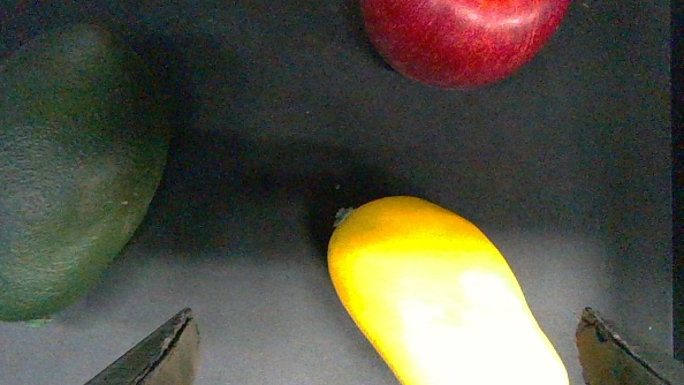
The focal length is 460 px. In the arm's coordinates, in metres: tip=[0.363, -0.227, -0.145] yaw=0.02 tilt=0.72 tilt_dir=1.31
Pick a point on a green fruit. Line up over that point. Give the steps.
Green fruit: at (70, 128)
Going straight down, the gripper lands at: (303, 307)
Error right in the picture ≈ -0.078 m
Error up in the picture ≈ 0.051 m
Picture right, in the arm's axes = (cos(yaw), sin(yaw)) = (cos(0.02), sin(0.02)) = (1.000, 0.020)
Picture up, in the arm's axes = (-sin(yaw), cos(yaw)) = (-0.020, 1.000)
Move = error right × picture right + error up × picture up = -0.078 × (1.000, 0.020) + 0.051 × (-0.020, 1.000) = (-0.079, 0.049) m
Target = tip + move = (0.363, -0.227) + (-0.079, 0.049) = (0.284, -0.178) m
Length of the move = √((-0.079)² + 0.049²) = 0.093 m
Already lined up (within 0.02 m)? 0.093 ≥ 0.02, so no
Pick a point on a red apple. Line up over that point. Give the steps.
Red apple: at (460, 9)
Going straight down, the gripper lands at: (303, 307)
Error right in the picture ≈ 0.038 m
Error up in the picture ≈ 0.099 m
Picture right, in the arm's axes = (cos(yaw), sin(yaw)) = (cos(0.02), sin(0.02)) = (1.000, 0.020)
Picture up, in the arm's axes = (-sin(yaw), cos(yaw)) = (-0.020, 1.000)
Move = error right × picture right + error up × picture up = 0.038 × (1.000, 0.020) + 0.099 × (-0.020, 1.000) = (0.036, 0.100) m
Target = tip + move = (0.363, -0.227) + (0.036, 0.100) = (0.399, -0.127) m
Length of the move = √(0.036² + 0.100²) = 0.106 m
Already lined up (within 0.02 m)? 0.106 ≥ 0.02, so no
